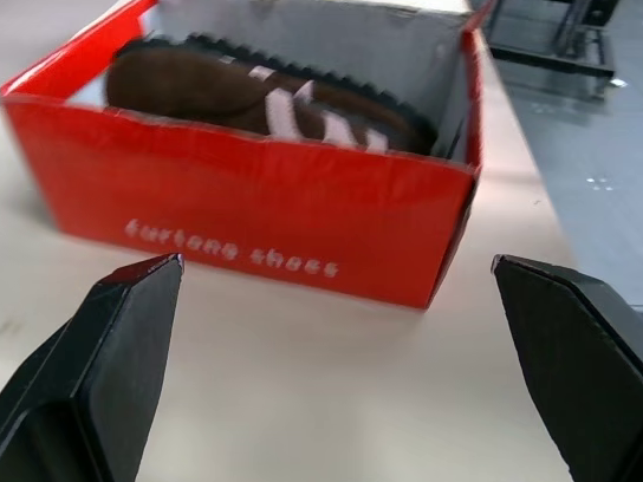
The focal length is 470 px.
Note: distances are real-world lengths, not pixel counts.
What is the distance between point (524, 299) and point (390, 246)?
9.1 cm

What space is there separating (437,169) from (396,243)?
36mm

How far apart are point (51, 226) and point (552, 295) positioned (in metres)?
0.212

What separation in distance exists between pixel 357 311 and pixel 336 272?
0.061 feet

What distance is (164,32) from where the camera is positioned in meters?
0.277

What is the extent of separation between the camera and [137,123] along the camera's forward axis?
0.166 meters

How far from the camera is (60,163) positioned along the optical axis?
0.185 meters

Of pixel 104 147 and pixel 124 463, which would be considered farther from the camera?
pixel 104 147

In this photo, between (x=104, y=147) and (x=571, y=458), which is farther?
(x=104, y=147)

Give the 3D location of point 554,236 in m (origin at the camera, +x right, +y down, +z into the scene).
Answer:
(0.119, -0.002, 0.241)

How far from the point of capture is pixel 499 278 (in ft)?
0.331

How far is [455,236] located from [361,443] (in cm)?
8.0

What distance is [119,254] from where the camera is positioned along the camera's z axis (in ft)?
0.670

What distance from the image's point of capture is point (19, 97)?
16.9 centimetres

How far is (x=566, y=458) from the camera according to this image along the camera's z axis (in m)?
0.077

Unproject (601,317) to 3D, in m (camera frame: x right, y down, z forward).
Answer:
(0.042, 0.012, 0.072)

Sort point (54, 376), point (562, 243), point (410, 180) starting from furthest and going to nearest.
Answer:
1. point (562, 243)
2. point (410, 180)
3. point (54, 376)

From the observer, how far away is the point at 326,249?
0.189 m

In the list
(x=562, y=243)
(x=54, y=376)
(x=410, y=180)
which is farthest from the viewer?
(x=562, y=243)

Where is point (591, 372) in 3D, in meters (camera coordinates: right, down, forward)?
(0.041, 0.020, 0.072)

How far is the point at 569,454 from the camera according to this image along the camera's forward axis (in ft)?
0.252
